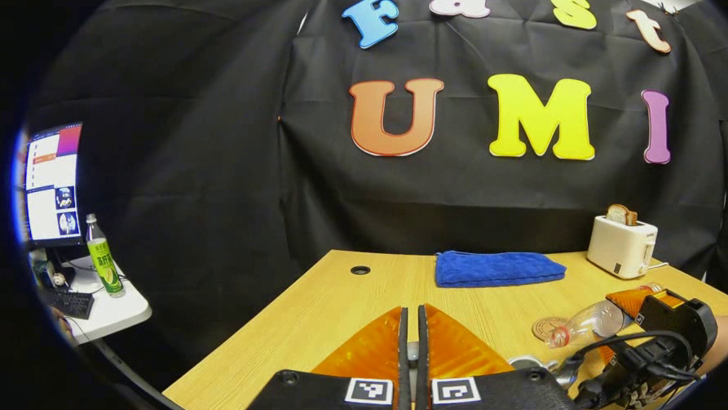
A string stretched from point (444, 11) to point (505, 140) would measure 58.7cm.
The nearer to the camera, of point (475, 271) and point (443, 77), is point (475, 271).
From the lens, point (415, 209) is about 74.5cm away.
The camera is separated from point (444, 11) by 64.2cm.
